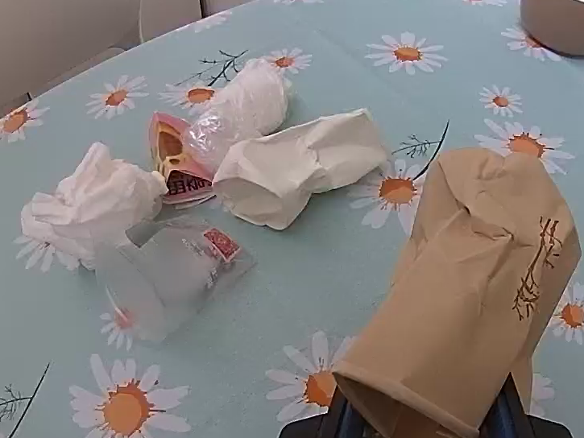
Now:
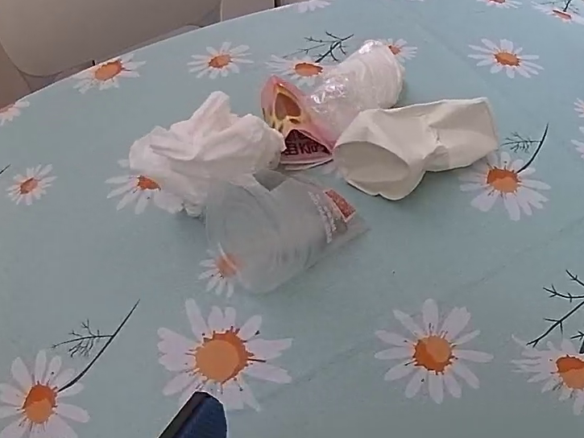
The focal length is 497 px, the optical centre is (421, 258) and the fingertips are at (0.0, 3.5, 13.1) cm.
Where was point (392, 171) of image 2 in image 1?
[269, 202]
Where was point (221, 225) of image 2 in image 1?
[109, 281]
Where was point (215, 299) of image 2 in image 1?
[116, 352]
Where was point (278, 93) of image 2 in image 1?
[160, 132]
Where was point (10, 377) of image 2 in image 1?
out of view
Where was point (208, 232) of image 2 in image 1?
[100, 288]
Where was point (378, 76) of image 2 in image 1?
[259, 99]
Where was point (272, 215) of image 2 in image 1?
[145, 271]
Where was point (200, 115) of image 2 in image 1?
[82, 170]
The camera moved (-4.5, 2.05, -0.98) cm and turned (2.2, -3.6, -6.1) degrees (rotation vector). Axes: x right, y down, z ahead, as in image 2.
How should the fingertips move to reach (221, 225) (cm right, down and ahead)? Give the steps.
In image 1: (109, 281)
Lens distortion: too large to triangulate
Depth by eye ≈ 23.7 cm
Right of the camera ≈ -10.1 cm
Down from the camera ≈ -1.7 cm
From the fingertips = (right, down, depth) - fingertips = (-10.1, -1.7, 23.7) - (0.0, 3.5, 13.1) = (-10.1, -5.2, 10.6) cm
Would the fingertips close on that exact spot? no
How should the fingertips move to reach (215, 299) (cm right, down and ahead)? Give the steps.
In image 1: (116, 352)
Lens distortion: too large to triangulate
Depth by eye ≈ 24.0 cm
Right of the camera ≈ -10.6 cm
Down from the camera ≈ 2.1 cm
From the fingertips = (right, down, depth) - fingertips = (-10.6, 2.1, 24.0) - (0.0, 3.5, 13.1) = (-10.6, -1.4, 10.9) cm
Would the fingertips close on that exact spot? no
